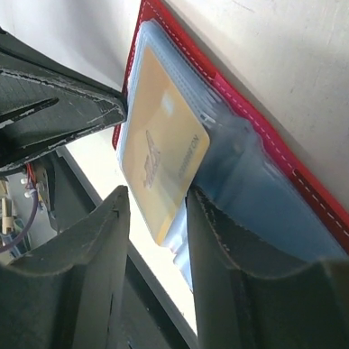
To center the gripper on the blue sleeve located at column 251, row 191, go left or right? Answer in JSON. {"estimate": "right"}
